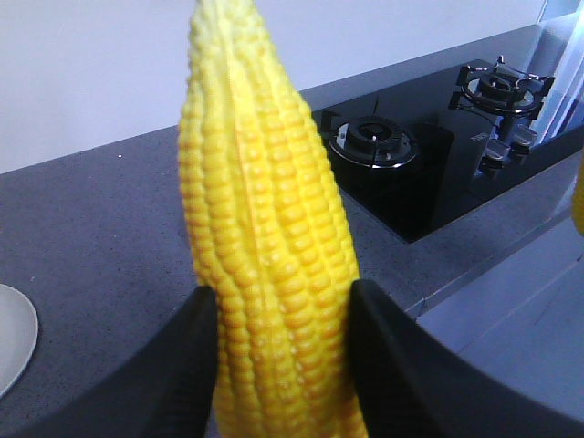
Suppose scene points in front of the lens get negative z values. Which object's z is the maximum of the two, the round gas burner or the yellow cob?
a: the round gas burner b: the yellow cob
b
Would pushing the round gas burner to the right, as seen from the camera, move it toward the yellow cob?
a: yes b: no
b
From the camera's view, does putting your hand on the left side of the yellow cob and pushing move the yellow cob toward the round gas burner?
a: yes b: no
a
